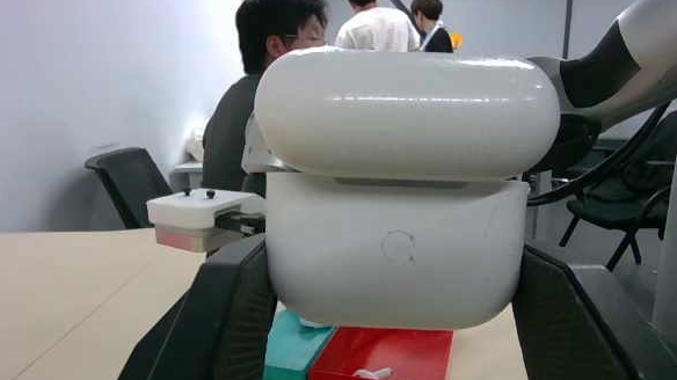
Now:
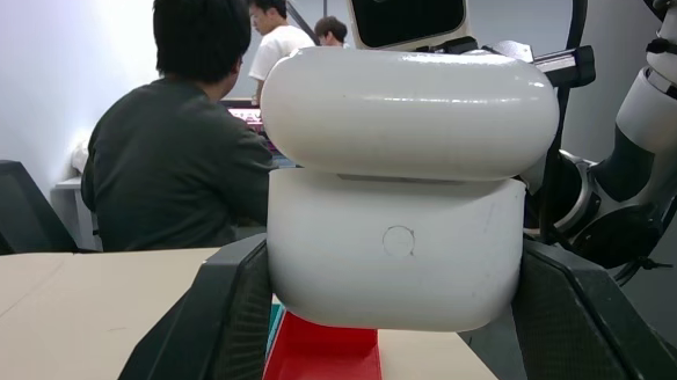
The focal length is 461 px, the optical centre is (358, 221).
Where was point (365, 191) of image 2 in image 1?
moved
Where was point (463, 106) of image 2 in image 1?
moved
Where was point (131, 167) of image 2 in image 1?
[234, 151]
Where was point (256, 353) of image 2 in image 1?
on the gripper
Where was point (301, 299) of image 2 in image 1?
on the gripper
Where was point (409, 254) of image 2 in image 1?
moved
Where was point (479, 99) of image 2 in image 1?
moved
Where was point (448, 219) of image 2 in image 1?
moved
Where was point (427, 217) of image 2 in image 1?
moved
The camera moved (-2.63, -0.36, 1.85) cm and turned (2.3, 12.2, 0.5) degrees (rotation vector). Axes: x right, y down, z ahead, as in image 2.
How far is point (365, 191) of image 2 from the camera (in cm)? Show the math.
Same point in image 1: it moved, so can't triangulate
Estimated depth ≈ 8.7 cm
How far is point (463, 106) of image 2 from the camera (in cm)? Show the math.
Same point in image 1: it moved, so can't triangulate
Estimated depth ≈ 7.6 cm
